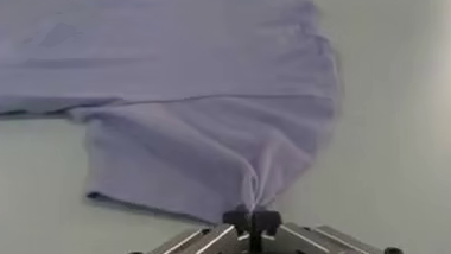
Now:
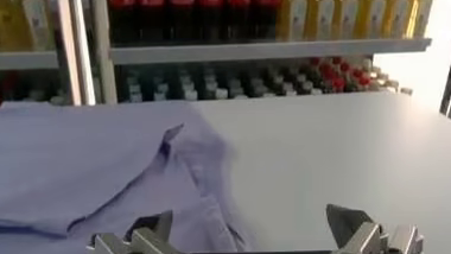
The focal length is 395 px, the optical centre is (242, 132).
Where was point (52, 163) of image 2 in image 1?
[195, 12]
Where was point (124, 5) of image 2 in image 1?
out of view
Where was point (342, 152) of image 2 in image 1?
[398, 16]
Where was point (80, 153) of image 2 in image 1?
[211, 9]
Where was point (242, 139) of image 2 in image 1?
[323, 6]
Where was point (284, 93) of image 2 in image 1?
hidden
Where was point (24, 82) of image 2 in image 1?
out of view
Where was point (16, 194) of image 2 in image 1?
[179, 25]
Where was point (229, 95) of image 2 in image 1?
hidden
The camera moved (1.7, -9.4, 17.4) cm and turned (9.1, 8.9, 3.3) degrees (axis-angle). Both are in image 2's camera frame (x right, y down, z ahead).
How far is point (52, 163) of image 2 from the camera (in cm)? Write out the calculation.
In image 1: (195, 12)
Lens distortion: small
With the camera's turn undone = (195, 12) rotated by (-9.1, -8.9, -3.3) degrees = (129, 80)
Shift in y = 80 - 163 = -83 px
Pixels from centre = 80 - 132 = -52 px
Depth = (focal length * move down - pixels from centre * move ahead) / shift = (395 * (-9.4) - (-52) * 17.4) / (-83) = (-3713 - (-904.8)) / (-83) = -2808.2 / (-83) = 33.8 cm
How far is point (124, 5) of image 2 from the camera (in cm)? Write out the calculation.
In image 1: out of view, so can't triangulate
Depth: about 90.2 cm
